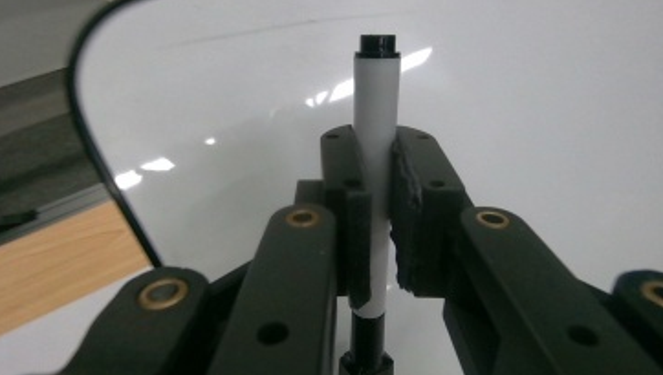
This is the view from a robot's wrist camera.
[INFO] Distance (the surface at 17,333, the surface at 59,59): 1.179 m.
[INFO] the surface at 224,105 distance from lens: 0.137 m.
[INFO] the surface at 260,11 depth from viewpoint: 0.135 m.
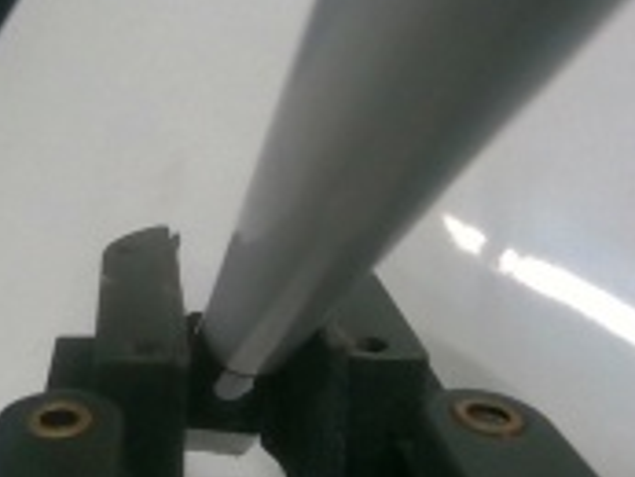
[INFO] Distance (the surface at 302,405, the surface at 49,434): 0.031 m.
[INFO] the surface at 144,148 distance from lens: 0.174 m.
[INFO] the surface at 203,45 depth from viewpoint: 0.177 m.
